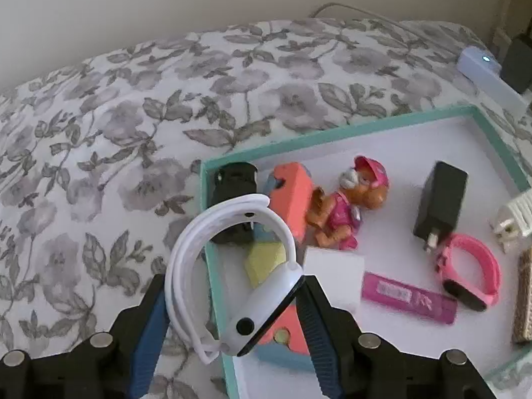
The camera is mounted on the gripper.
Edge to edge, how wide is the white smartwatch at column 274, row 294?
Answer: 5.8 cm, roughly.
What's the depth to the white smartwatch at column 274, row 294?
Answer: It's 9.4 cm away.
